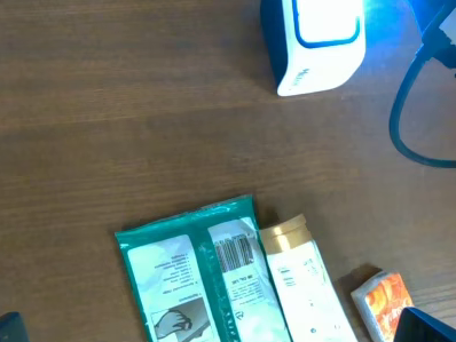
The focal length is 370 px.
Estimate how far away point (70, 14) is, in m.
0.39
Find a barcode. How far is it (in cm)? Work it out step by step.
Pixel: (234, 252)
Endpoints: (218, 258), (251, 248)
Apparent size = sqrt((251 - 218)**2 + (258 - 248)**2) = 34 px
Actual size ~ 3.5 cm
Distance = focal length * actual size / apparent size = 370 * 3.5 / 34 = 38.1 cm
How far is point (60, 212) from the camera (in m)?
0.36
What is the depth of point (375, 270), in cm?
41.6
